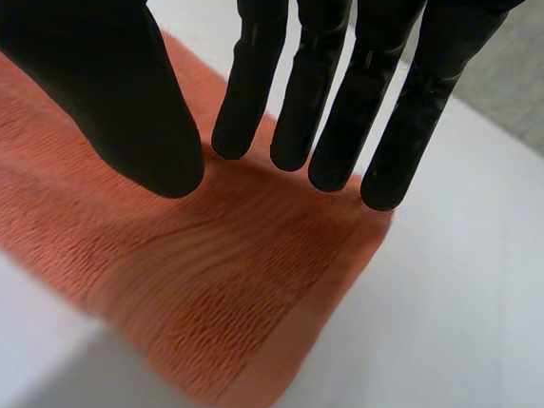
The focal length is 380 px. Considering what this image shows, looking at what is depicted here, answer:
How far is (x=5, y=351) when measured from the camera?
129 millimetres

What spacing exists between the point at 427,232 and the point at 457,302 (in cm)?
5.8

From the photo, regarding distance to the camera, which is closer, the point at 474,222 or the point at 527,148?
the point at 474,222

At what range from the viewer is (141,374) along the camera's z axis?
5.60 inches

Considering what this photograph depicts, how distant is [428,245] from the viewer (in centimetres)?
27.3

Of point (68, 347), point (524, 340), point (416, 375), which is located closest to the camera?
point (68, 347)

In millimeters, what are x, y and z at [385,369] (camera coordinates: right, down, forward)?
(58, 84, 190)

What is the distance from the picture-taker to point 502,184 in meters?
0.413

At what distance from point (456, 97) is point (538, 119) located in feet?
0.379

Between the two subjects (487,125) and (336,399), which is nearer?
(336,399)

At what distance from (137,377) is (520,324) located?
0.835ft

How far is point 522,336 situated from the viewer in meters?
0.253

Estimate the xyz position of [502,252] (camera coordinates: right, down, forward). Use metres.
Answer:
(0.192, 0.041, 0.313)

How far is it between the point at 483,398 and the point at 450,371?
22mm

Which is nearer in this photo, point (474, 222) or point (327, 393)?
point (327, 393)

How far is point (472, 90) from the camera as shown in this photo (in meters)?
0.559

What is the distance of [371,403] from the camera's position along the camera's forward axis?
0.175 meters

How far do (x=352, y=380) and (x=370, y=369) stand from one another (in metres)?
0.013

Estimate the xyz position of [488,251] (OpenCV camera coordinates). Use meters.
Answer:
(0.175, 0.039, 0.304)

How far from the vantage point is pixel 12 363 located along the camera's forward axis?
128 millimetres

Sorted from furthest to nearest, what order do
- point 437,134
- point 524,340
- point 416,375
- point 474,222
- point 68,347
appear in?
point 437,134 → point 474,222 → point 524,340 → point 416,375 → point 68,347

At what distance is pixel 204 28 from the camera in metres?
0.367
